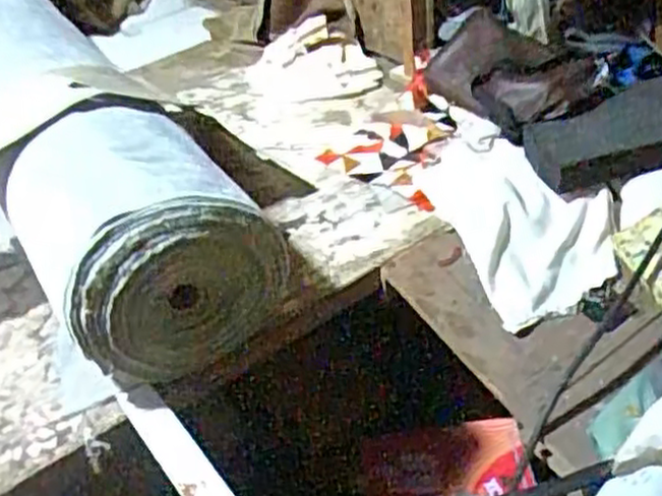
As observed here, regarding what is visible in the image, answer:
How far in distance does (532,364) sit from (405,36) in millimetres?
774

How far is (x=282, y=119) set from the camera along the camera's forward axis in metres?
1.374

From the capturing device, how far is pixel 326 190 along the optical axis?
1203 millimetres

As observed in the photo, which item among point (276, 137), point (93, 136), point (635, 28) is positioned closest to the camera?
point (93, 136)

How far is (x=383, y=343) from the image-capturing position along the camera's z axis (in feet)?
3.198

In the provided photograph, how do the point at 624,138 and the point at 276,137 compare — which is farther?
the point at 276,137

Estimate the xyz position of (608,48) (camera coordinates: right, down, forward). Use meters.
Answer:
(0.433, -0.312, 1.189)

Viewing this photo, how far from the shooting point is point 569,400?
3.086ft

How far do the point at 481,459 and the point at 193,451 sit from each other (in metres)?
0.468

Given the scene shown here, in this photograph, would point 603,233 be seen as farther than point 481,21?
No

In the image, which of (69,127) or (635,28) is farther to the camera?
(635,28)

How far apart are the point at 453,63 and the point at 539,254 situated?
42.3 centimetres

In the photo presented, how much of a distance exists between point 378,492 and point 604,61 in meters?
0.718

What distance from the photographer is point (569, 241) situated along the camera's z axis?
1057 mm

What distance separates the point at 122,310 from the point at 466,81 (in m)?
0.750

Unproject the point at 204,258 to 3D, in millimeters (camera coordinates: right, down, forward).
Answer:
(-132, 11, 822)

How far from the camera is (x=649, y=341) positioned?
0.960 m

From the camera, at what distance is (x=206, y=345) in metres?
0.885

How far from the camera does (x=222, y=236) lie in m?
0.831

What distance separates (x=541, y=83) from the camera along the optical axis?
1.105m

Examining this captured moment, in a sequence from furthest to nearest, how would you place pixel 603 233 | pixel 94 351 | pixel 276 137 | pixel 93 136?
pixel 276 137
pixel 603 233
pixel 93 136
pixel 94 351

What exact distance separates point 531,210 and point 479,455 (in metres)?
0.361

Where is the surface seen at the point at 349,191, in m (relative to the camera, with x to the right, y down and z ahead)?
(0.028, -0.086, 1.188)
